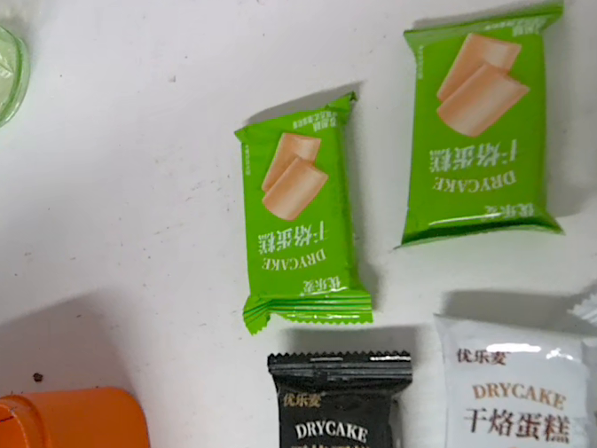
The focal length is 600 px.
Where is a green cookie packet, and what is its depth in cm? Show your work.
Position in the image: (301, 249)
Endpoints: (292, 114), (308, 322)
Size in pixels = sqrt((308 - 292)^2 + (322 - 114)^2) = 209 px
Actual size ≈ 7.6 cm
Depth = focal length * actual size / size in pixels = 600 * 7.6 / 209 = 21.8 cm
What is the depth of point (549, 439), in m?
0.179
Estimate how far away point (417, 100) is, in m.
0.211
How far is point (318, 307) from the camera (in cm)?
22.1
